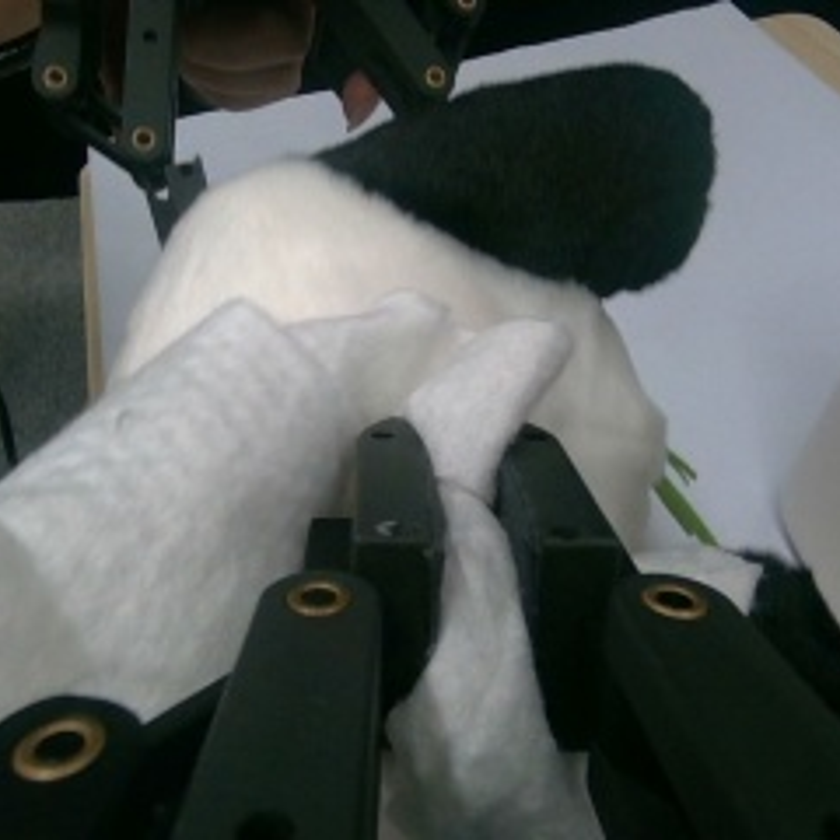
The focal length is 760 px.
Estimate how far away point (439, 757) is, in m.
0.074
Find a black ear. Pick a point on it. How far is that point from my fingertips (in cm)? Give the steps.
Where the fingertips would meet: at (434, 464), depth ≈ 11.2 cm
Black ear: at (551, 166), depth ≈ 13.4 cm
Ahead = object depth − fingertip depth = 13.4 − 11.2 = 2.2 cm
Right of the fingertips ≈ 2.2 cm
Down from the fingertips ≈ -5.1 cm
Total distance = √(ahead² + right² + down²) = √(2.2² + 2.2² + (-5.1)²) = 6.0 cm
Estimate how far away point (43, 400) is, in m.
1.284
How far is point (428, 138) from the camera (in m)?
0.137
